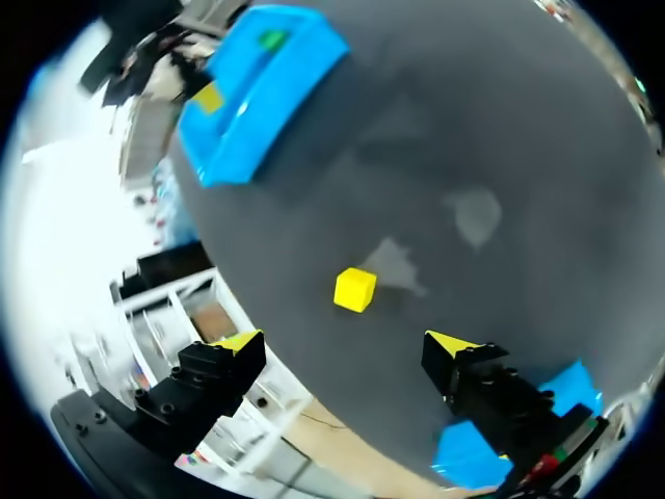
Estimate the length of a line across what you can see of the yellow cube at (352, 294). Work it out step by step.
True size ≈ 4.0 cm
Edges: (348, 308), (360, 270)
Size in the image = √((360 − 348)² + (308 − 270)²) = 40 px
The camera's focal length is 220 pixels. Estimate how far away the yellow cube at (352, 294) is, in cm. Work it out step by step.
Depth = focal length × true size ÷ size in the image = 220 × 4.0 ÷ 40 = 22.0 cm
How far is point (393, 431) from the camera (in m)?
0.263
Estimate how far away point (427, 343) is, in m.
0.107
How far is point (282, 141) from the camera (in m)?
0.237
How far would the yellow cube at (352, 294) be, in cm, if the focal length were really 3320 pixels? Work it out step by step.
Depth = focal length × true size ÷ size in the image = 3320 × 4.0 ÷ 40 = 332.0 cm
